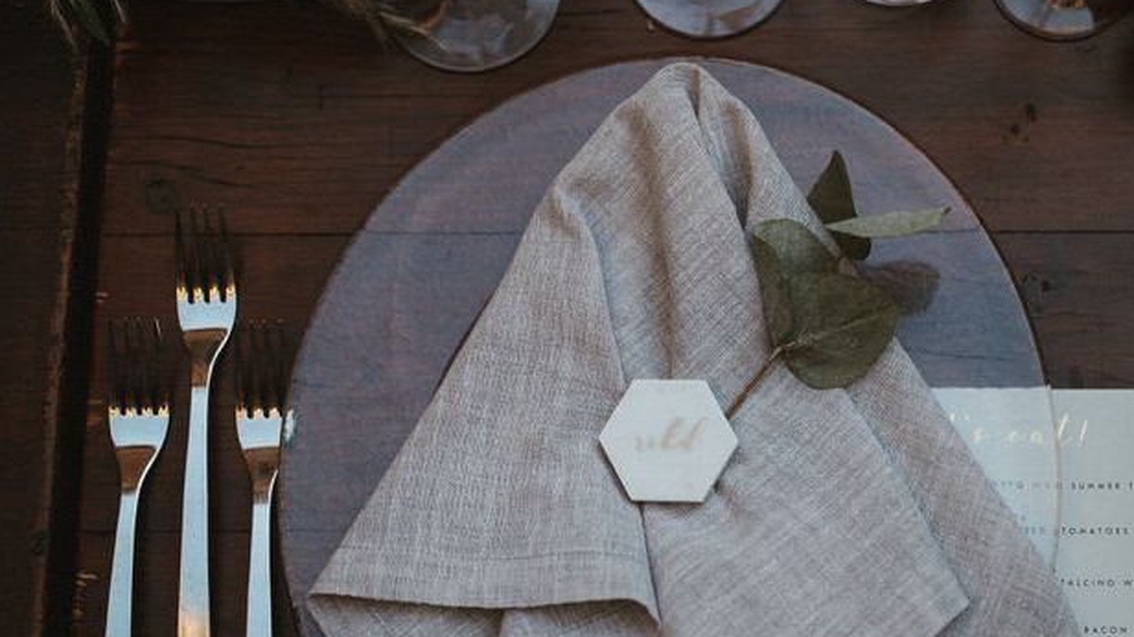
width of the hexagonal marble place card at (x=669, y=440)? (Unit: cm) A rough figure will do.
5 centimeters, roughly.
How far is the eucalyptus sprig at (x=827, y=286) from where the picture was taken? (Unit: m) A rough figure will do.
Somewhere near 0.71 meters.
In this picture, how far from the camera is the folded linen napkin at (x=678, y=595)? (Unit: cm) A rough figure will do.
Looks like 69 centimeters.
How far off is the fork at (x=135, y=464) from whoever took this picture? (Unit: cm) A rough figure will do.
It's about 79 centimeters away.
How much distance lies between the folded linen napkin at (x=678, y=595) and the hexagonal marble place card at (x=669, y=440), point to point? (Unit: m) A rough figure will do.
Around 0.06 meters, point to point.
